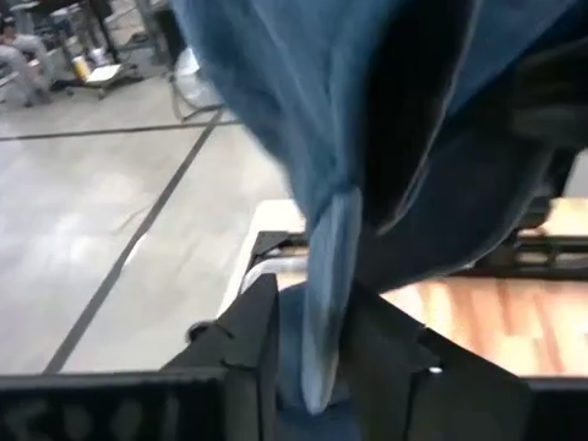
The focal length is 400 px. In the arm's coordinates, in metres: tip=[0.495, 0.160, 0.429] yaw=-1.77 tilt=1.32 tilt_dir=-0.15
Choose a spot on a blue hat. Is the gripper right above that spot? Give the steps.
Blue hat: at (322, 282)
Spot straight below the gripper: (310, 293)
Offset right in the image: about 0.003 m
Offset up in the image: about -0.012 m (measured parallel to the ground, though from here the point appears above the landing spot)
Image right, in the arm's axes = (cos(yaw), sin(yaw)) = (cos(-1.77), sin(-1.77)) = (-0.198, -0.980)
Image up, in the arm's axes = (-sin(yaw), cos(yaw)) = (0.980, -0.198)
Move = offset right * image right + offset up * image up = 0.003 * (-0.198, -0.980) + (-0.012) * (0.980, -0.198) = (-0.012, -0.001) m
Target = tip + move = (0.495, 0.160) + (-0.012, -0.001) = (0.483, 0.159) m
Distance to move = sqrt((-0.012)^2 + (-0.001)^2) = 0.012 m
Lined up (within 0.02 m)? 0.012 < 0.02, so yes
